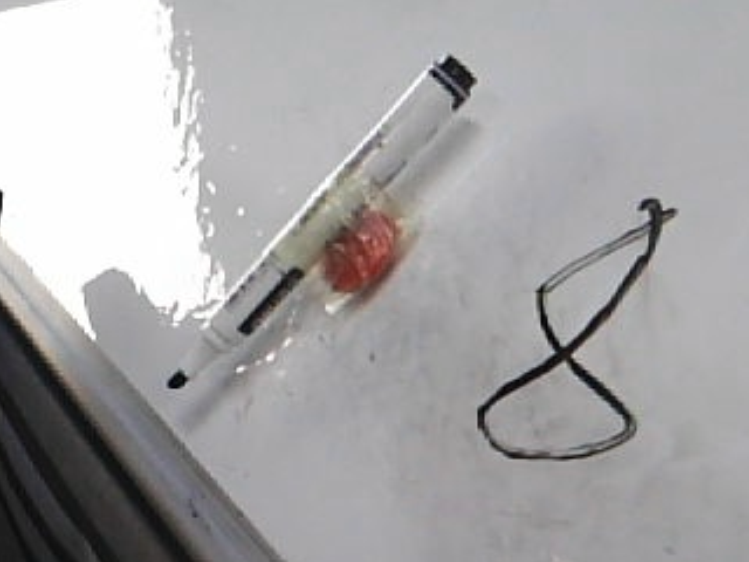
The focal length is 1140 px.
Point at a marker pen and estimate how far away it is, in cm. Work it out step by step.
Pixel: (445, 83)
Opposite edges: (170, 388), (464, 66)
Size in the image = sqrt((464 - 170)^2 + (388 - 66)^2) = 436 px
True size ≈ 14.3 cm
Depth = focal length * true size / size in the image = 1140 * 14.3 / 436 = 37.4 cm
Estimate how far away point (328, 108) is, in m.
0.432
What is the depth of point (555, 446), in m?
0.292
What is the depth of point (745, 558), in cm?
24.6
